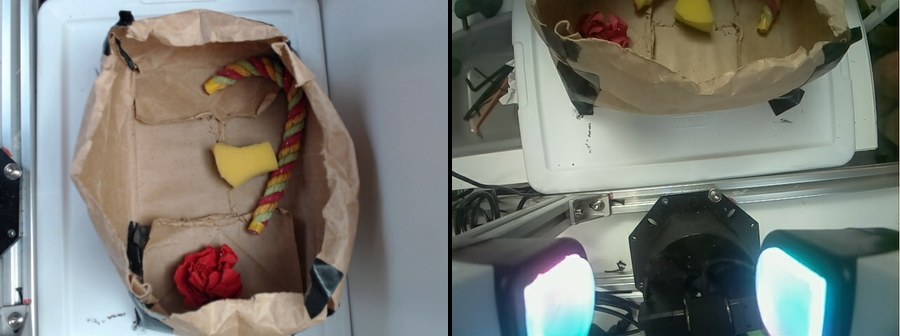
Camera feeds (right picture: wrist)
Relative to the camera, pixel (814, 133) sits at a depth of 28 cm.
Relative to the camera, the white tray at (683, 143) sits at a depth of 29 cm.
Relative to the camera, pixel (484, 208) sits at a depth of 33 cm.
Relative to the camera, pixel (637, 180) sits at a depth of 30 cm.
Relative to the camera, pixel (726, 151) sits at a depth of 28 cm.
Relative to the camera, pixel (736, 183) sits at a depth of 29 cm.
